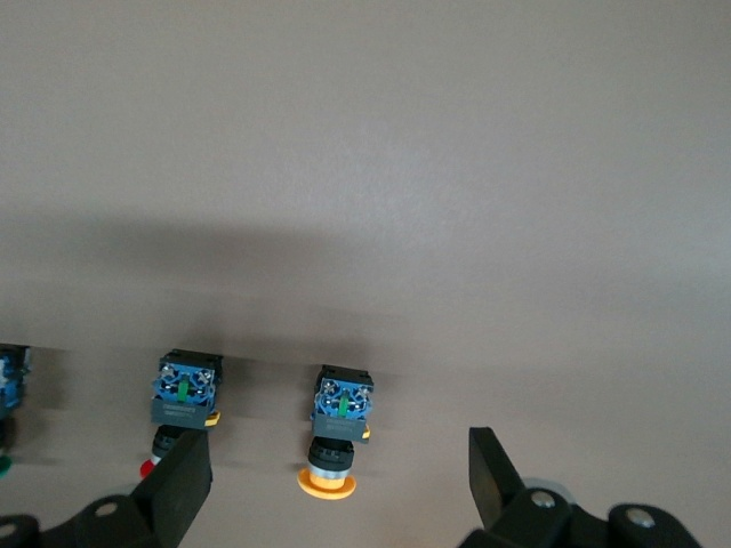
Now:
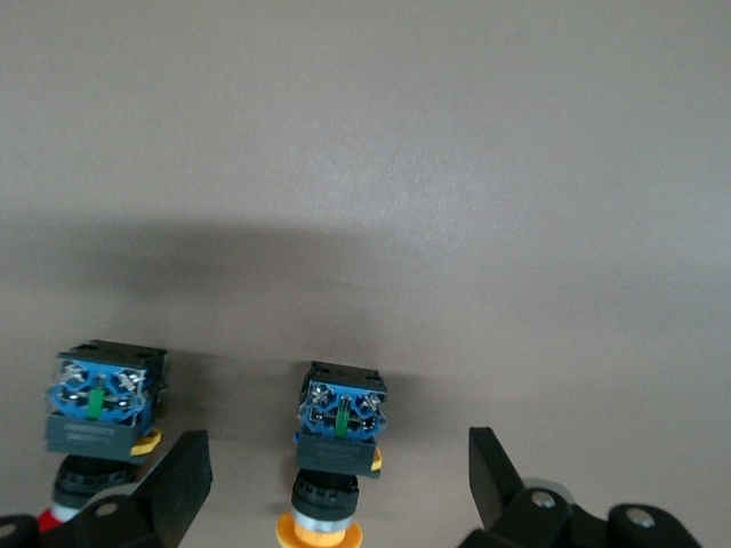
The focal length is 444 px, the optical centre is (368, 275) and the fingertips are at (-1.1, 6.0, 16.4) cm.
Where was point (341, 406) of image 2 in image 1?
[343, 395]
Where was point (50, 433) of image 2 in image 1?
[154, 410]
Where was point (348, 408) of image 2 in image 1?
[348, 396]
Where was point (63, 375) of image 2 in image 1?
[161, 372]
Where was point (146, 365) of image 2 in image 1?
[215, 367]
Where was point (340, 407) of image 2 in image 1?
[343, 395]
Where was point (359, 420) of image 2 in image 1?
[354, 404]
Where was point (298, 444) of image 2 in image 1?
[314, 420]
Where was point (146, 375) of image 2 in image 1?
[215, 373]
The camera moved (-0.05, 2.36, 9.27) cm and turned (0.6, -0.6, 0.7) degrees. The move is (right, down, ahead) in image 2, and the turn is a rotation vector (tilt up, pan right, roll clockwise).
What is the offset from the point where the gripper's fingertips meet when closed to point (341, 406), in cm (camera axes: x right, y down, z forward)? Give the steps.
Same point in image 1: (343, 395)
Lens distortion: small
Without the rotation = (343, 395) rotated by (-0.6, 0.6, -0.7) degrees = (349, 400)
Shift in x = 349 − 341 = 8 px, too small to triangulate
Estimated depth ≈ 18.4 cm
Right of the camera = (x − centre x) × depth ÷ focal length = (341 − 368) × 18.4 ÷ 444 = -1.1 cm
Down from the camera = (y − centre y) × depth ÷ focal length = (406 − 275) × 18.4 ÷ 444 = 5.4 cm
From the fingertips = (right, down, depth) − fingertips = (-1.1, 5.4, 18.4) − (-1.1, 6.0, 16.4) = (0.0, -0.6, 2.0) cm
Between the fingers? no
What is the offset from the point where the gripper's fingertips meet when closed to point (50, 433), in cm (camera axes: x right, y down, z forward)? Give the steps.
Same point in image 1: (154, 410)
Lens distortion: small
Without the rotation = (154, 410) rotated by (-0.6, 0.6, -0.7) degrees = (161, 417)
Shift in x = 161 − 50 = 111 px
Pixels from centre = 161 − 368 = -207 px
Depth = (focal length × move right − pixels from centre × move ahead) ÷ shift = (444 × (-0.05) − (-207) × 9.27) ÷ 111 = (-22.2 − (-1918.89)) ÷ 111 = 1896.69 ÷ 111 = 17.1 cm
Right of the camera ≈ -12.4 cm
Down from the camera ≈ 6.2 cm
From the fingertips = (right, down, depth) − fingertips = (-12.4, 6.2, 17.1) − (-1.1, 6.0, 16.4) = (-11.3, 0.2, 0.7) cm
Between the fingers? no
